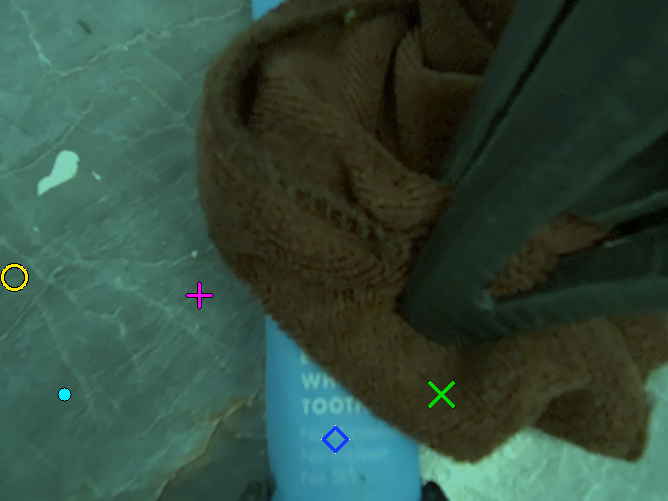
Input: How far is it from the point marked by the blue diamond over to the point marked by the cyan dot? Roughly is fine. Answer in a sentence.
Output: The point marked by the cyan dot lies at a distance from the point marked by the blue diamond of about 6 centimetres.
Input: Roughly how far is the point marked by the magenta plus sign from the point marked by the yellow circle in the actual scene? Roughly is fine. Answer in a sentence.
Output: The estimated distance from the point marked by the yellow circle to the point marked by the magenta plus sign is 4 centimetres.
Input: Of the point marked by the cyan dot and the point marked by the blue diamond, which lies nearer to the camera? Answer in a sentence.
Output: In the comparison between the point marked by the cyan dot and the point marked by the blue diamond, the closer to the camera is the point marked by the blue diamond.
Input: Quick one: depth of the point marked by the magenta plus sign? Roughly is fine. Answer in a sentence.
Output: The distance from the camera to the point marked by the magenta plus sign is 11 centimetres.
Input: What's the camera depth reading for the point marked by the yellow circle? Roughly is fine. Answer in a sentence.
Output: In camera coordinates, the point marked by the yellow circle has a depth of 10 centimetres.
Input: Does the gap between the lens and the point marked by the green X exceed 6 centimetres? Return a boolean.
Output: True
